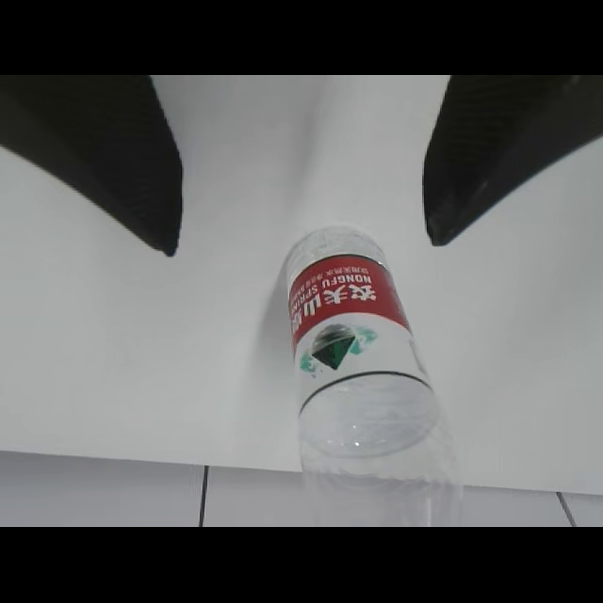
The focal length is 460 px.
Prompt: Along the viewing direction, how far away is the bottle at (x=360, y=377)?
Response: 7in

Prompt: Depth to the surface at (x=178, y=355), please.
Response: 14in

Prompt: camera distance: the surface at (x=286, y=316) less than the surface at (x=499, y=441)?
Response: yes

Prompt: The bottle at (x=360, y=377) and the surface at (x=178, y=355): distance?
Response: 8in

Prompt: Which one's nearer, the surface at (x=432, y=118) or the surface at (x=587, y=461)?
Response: the surface at (x=432, y=118)

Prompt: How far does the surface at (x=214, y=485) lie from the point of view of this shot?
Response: 18in

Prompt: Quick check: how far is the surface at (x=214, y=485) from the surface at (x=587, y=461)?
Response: 16in

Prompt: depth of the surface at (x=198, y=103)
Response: 9in

